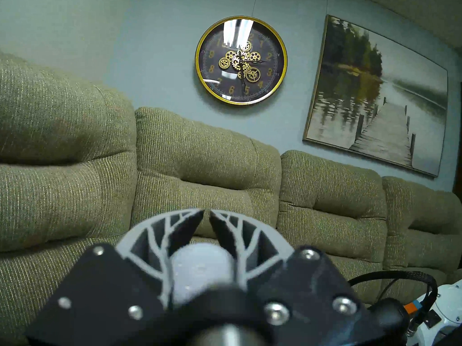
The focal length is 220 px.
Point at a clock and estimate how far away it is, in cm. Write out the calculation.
Location: (239, 55)
Opposite edges: (195, 60), (287, 60)
Span in the image = 287 - 195 = 92 px
Actual span: about 59.4 cm
Depth = focal length * actual span / span in the image = 220 * 59.4 / 92 = 142.0 cm
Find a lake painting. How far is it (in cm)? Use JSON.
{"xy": [379, 98], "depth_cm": 137.9}
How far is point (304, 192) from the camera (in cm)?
100.8
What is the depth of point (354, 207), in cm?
100.4
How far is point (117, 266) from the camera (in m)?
0.070
